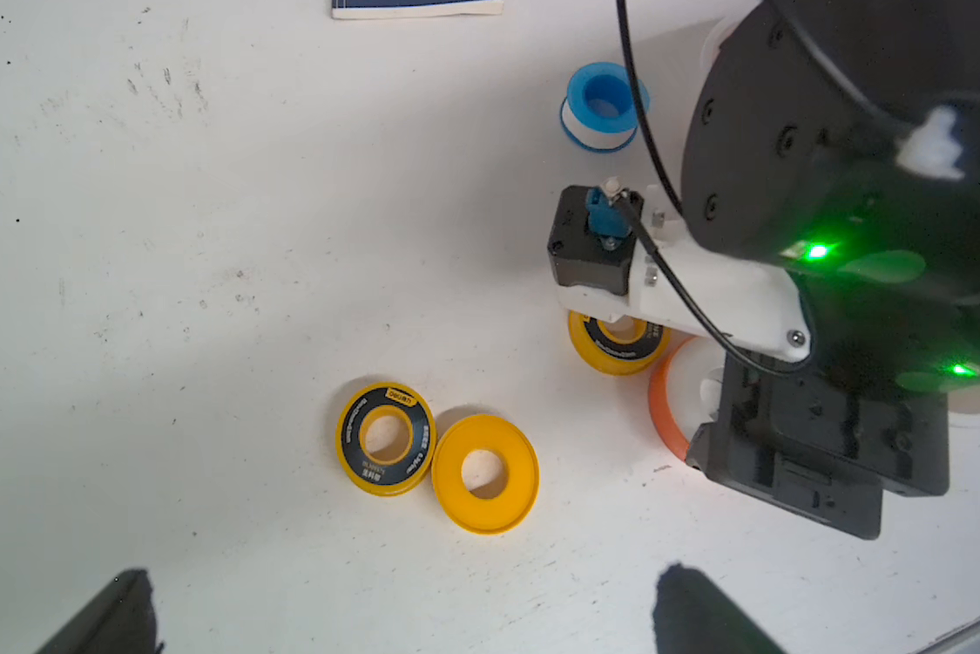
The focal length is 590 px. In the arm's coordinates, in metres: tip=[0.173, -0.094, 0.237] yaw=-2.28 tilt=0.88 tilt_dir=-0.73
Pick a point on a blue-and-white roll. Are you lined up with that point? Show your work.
Blue-and-white roll: pixel (600, 119)
Going straight down, the gripper lands at: (416, 560)
Error right in the picture: about 0.120 m
Error up in the picture: about 0.244 m
Picture right, in the arm's axes = (cos(yaw), sin(yaw)) = (cos(-2.28), sin(-2.28)) = (-0.651, -0.759)
Picture up, in the arm's axes = (-sin(yaw), cos(yaw)) = (0.759, -0.651)
Move = error right * picture right + error up * picture up = 0.120 * (-0.651, -0.759) + 0.244 * (0.759, -0.651) = (0.107, -0.250) m
Target = tip + move = (0.173, -0.094) + (0.107, -0.250) = (0.280, -0.344) m
Length of the move = sqrt(0.107^2 + (-0.250)^2) = 0.272 m
Lined up (within 0.02 m)? 0.272 >= 0.02, so no
